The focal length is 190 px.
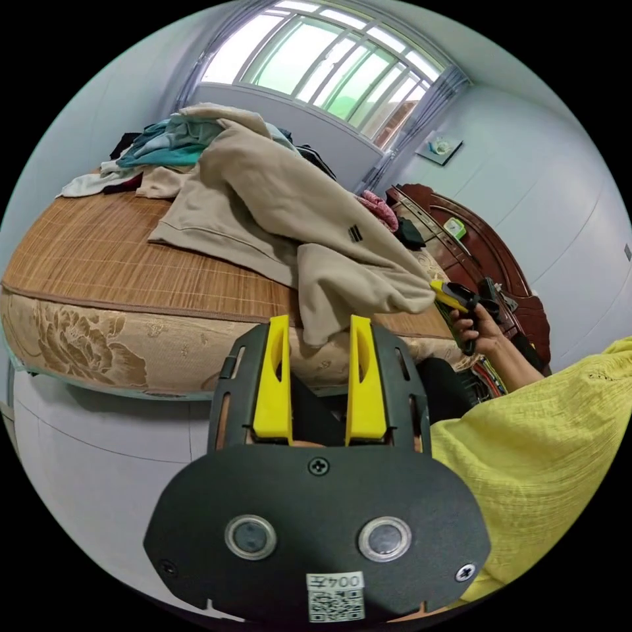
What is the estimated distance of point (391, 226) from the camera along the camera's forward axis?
4.693 ft

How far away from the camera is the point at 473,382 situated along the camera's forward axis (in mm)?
1016

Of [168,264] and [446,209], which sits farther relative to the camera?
[446,209]

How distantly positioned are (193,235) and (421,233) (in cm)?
212.7

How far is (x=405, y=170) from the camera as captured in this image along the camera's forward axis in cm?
218.9

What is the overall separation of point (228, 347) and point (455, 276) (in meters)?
1.868

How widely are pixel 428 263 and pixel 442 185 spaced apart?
1374 millimetres

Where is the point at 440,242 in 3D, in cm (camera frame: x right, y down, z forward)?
(126.1, -81.8, 157.5)

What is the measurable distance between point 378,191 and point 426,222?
1.351 m

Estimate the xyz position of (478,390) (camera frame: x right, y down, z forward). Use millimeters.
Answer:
(1178, 499, 996)

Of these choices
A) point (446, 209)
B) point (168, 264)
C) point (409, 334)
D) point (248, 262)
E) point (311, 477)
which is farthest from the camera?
point (446, 209)

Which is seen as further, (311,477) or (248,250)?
(248,250)

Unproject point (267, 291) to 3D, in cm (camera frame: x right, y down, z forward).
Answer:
(-12.3, -7.2, 43.8)

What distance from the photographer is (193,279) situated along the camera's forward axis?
0.348m

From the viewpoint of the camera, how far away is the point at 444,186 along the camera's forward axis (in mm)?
1676

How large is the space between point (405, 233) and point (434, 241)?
18.41 inches

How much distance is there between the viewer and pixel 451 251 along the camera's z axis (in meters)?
1.481

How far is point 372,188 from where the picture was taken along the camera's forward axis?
2.518m

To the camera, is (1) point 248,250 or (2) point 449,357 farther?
(2) point 449,357

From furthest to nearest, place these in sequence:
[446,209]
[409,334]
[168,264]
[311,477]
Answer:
[446,209], [409,334], [168,264], [311,477]

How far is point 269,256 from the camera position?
481 mm

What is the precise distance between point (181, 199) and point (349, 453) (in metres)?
0.696

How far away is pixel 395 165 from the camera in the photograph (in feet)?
7.205
